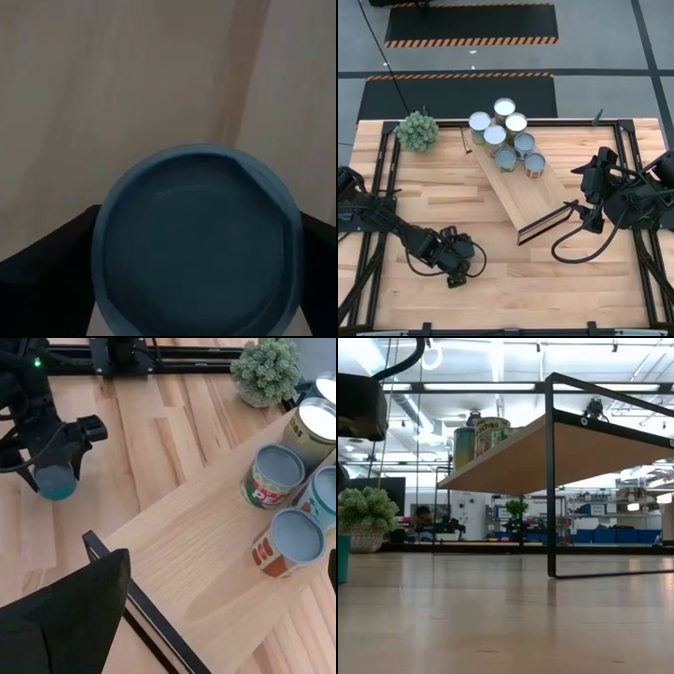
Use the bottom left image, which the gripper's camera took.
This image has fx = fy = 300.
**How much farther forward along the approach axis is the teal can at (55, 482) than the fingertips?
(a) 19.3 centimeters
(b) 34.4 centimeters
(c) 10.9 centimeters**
b

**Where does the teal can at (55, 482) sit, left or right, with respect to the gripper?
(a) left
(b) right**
a

